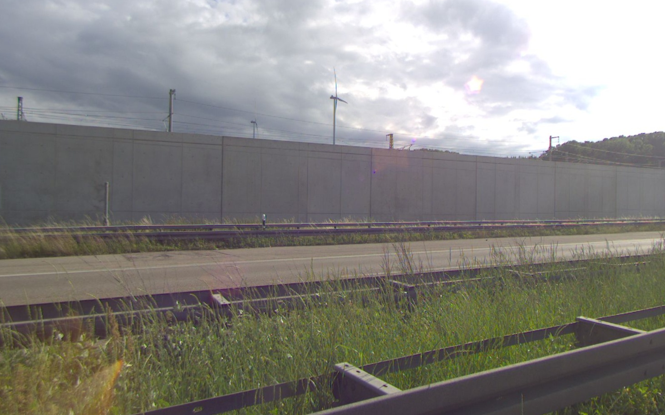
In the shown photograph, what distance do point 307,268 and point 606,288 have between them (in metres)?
7.23

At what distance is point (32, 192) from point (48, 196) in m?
0.65

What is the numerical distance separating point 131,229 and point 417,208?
2030cm

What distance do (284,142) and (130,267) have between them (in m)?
16.5

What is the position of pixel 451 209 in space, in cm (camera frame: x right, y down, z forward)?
(896, 16, 3361)

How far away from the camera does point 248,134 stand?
2532 centimetres

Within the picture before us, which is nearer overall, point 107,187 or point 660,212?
point 107,187

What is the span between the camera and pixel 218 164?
2448 cm

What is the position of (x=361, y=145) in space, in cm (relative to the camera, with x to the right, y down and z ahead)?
(190, -389, 2936)

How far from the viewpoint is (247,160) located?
25301 mm

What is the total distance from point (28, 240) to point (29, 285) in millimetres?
8019

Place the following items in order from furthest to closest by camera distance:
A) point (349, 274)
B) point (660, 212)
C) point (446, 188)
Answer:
point (660, 212)
point (446, 188)
point (349, 274)

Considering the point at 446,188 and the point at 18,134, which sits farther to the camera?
the point at 446,188

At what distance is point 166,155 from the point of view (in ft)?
75.8

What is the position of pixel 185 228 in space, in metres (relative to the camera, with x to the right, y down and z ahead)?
(-5.88, 0.82, 17.85)

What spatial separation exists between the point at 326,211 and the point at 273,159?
4678mm

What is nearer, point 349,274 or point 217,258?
point 349,274

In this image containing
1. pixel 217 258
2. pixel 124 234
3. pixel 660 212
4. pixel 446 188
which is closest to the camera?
pixel 217 258

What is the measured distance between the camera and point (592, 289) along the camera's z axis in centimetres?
509

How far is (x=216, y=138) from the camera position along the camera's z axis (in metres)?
24.4

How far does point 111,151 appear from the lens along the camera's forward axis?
21.8 meters

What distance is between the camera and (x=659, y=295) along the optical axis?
4.55 m

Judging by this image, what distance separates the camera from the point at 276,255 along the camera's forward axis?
13845mm
